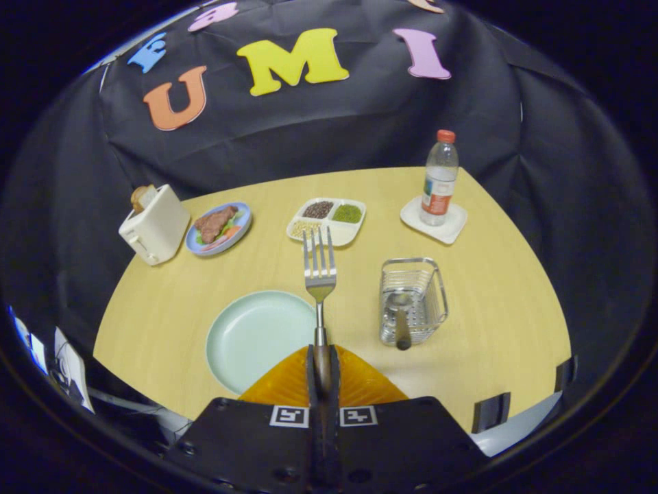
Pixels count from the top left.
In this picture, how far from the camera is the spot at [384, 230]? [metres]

0.455 m

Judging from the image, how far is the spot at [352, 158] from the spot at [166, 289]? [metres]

0.790 m

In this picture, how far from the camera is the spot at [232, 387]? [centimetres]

22.8 cm

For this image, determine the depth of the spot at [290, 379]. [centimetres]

9.0 cm

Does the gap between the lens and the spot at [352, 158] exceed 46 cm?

yes

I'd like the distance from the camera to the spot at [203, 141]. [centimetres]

67.5 cm

